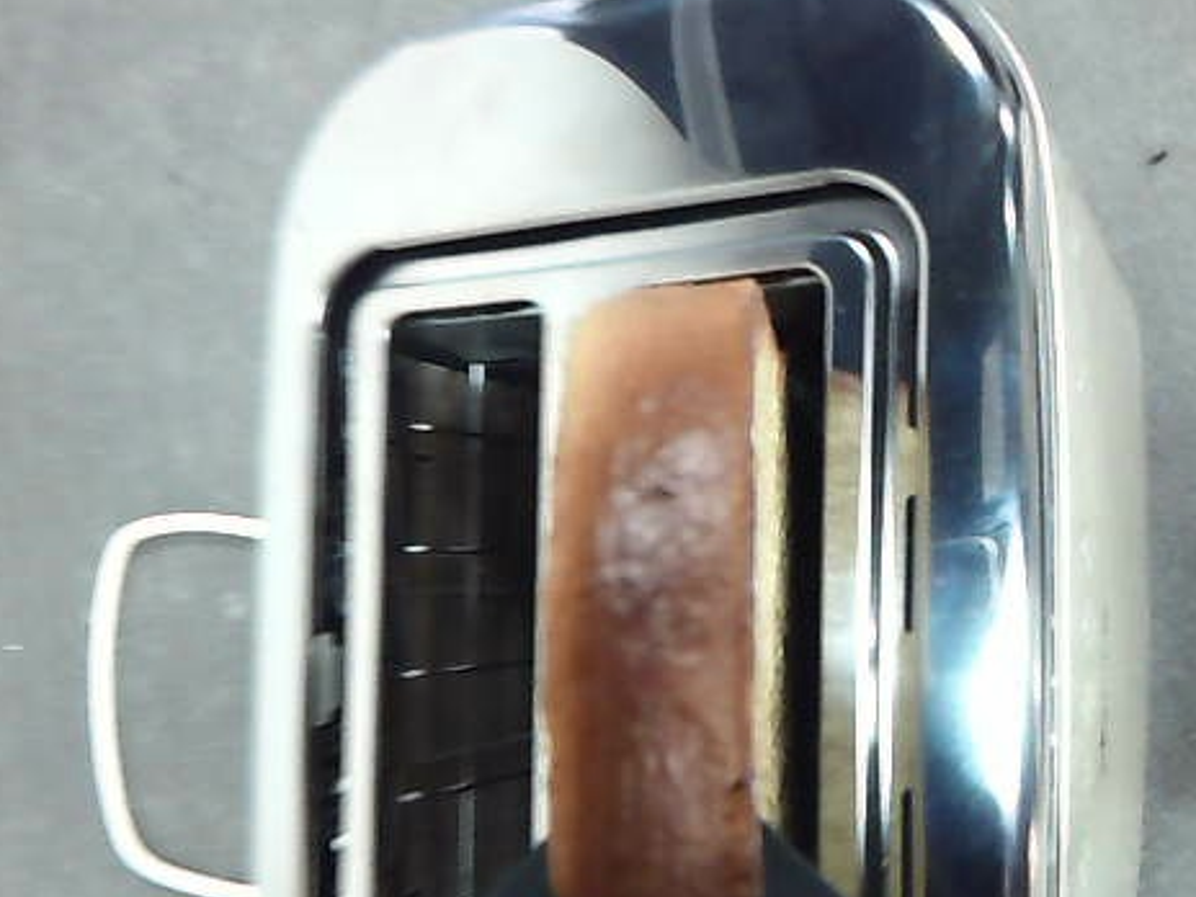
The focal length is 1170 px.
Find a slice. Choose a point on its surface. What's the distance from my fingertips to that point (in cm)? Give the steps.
Where the fingertips would meet: at (670, 860), depth ≈ 12.3 cm
Slice: at (655, 630), depth ≈ 8.8 cm
Ahead = object depth - fingertip depth = 8.8 - 12.3 = -3.5 cm
Right of the fingertips ≈ -0.1 cm
Down from the fingertips ≈ -2.6 cm
Total distance = sqrt(ahead^2 + right^2 + down^2) = sqrt((-3.5)^2 + (-0.1)^2 + (-2.6)^2) = 4.4 cm
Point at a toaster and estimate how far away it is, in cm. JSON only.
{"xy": [978, 475], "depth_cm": 17.4}
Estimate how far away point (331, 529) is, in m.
0.235
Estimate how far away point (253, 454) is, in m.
0.479
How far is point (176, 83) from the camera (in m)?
0.497
